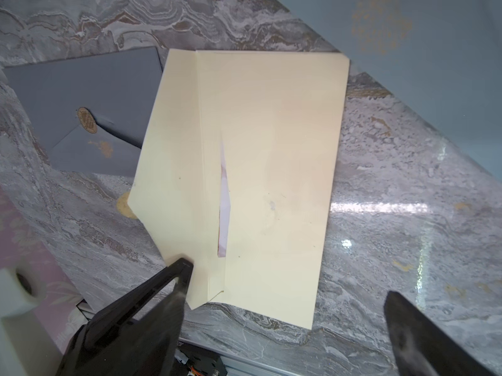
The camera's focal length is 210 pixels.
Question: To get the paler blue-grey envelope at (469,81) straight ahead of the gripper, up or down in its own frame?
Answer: up

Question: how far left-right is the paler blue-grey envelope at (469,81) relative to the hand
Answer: right 10 centimeters

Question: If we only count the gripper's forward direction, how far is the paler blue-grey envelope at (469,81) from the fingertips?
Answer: 6 centimeters

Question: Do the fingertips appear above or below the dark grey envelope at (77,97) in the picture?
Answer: below

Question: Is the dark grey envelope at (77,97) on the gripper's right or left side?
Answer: left

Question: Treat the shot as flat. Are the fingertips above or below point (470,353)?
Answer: above

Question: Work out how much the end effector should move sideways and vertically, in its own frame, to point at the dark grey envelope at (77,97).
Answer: left 21 centimeters and up 7 centimeters

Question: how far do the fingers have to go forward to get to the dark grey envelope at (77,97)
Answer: 16 centimeters

